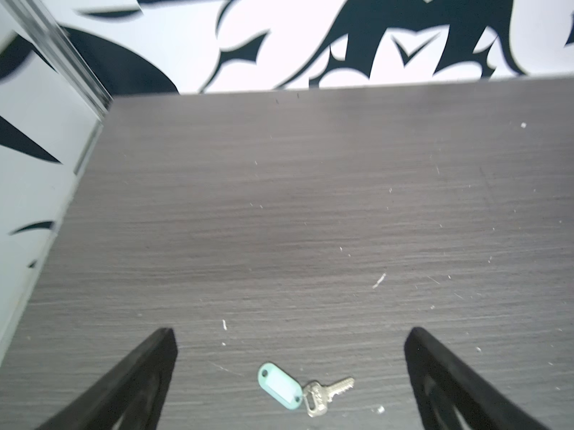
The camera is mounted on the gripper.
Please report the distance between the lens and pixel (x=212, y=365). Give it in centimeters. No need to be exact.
26 cm

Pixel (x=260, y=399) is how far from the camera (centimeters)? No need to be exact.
25 cm

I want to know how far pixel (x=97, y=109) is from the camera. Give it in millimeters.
477 mm

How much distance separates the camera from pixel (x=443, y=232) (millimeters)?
316 mm

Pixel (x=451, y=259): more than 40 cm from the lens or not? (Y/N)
N

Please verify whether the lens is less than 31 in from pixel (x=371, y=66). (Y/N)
Y

